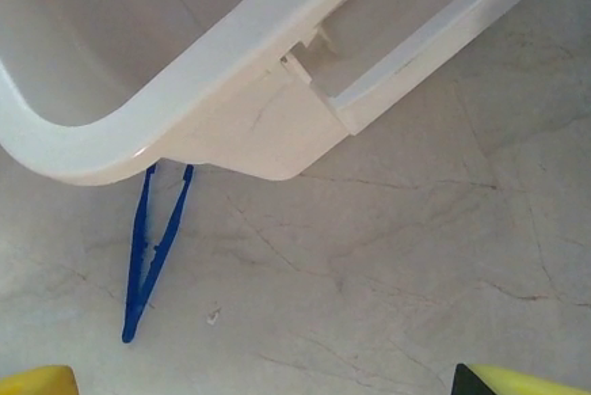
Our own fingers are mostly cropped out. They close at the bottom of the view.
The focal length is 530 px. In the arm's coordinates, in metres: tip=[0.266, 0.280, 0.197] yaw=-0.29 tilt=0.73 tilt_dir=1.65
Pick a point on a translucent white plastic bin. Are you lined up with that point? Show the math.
Translucent white plastic bin: at (129, 21)
Where the gripper would land if lowered straight down: (378, 337)
Gap right in the image ~ -0.142 m
Gap up in the image ~ 0.191 m
Image right, in the arm's axes = (cos(yaw), sin(yaw)) = (cos(-0.29), sin(-0.29)) = (0.958, -0.286)
Image up, in the arm's axes = (-sin(yaw), cos(yaw)) = (0.286, 0.958)
Move = gap right * image right + gap up * image up = -0.142 * (0.958, -0.286) + 0.191 * (0.286, 0.958) = (-0.081, 0.224) m
Target = tip + move = (0.266, 0.280) + (-0.081, 0.224) = (0.185, 0.504) m
Length of the move = sqrt((-0.081)**2 + 0.224**2) = 0.238 m
Lined up (within 0.02 m)? 0.238 >= 0.02, so no
